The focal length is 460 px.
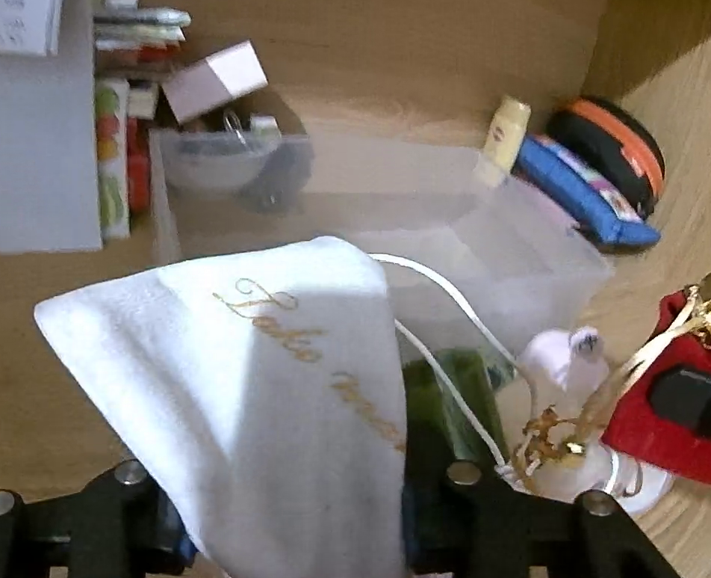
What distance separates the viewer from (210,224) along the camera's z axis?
305 millimetres

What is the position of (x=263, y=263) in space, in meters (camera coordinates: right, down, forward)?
(-0.020, -0.005, 0.098)

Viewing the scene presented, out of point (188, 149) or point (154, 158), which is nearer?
point (154, 158)

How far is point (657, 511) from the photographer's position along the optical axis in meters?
0.21

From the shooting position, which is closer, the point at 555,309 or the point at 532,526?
the point at 532,526

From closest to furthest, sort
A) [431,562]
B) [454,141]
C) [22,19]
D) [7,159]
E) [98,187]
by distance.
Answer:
[431,562] < [22,19] < [7,159] < [98,187] < [454,141]

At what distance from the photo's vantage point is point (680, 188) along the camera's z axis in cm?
41.1

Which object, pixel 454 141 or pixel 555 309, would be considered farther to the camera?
pixel 454 141

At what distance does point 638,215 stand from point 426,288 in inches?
14.80

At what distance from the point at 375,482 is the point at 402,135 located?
435mm

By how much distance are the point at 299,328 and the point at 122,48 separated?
215 millimetres

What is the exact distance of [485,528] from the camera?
6.6 centimetres

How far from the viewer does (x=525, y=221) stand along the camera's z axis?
1.054 feet

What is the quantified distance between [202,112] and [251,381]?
270 mm

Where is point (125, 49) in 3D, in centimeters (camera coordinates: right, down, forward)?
(-12.5, -13.3, 20.6)

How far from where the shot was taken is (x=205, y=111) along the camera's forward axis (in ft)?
0.98

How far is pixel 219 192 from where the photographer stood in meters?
0.29

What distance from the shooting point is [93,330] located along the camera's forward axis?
0.240 ft

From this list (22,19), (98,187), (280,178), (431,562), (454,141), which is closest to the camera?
(431,562)

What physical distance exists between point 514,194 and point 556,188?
0.15m

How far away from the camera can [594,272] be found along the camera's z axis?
24.9 cm

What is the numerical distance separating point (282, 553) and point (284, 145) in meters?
0.26

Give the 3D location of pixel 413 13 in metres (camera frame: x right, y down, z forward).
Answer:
(0.062, -0.259, 0.379)
